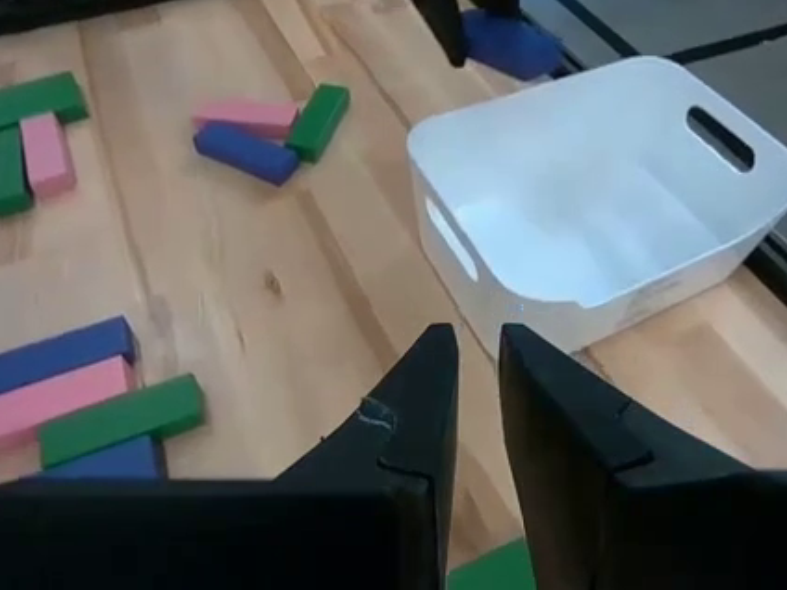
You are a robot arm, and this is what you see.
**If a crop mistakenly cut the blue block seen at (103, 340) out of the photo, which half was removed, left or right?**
left

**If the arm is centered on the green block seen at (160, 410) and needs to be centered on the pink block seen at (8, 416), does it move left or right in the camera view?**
left

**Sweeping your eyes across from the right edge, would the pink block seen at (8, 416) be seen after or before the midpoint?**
after

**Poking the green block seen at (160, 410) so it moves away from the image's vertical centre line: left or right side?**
right

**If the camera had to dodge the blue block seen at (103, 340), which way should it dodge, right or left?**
right

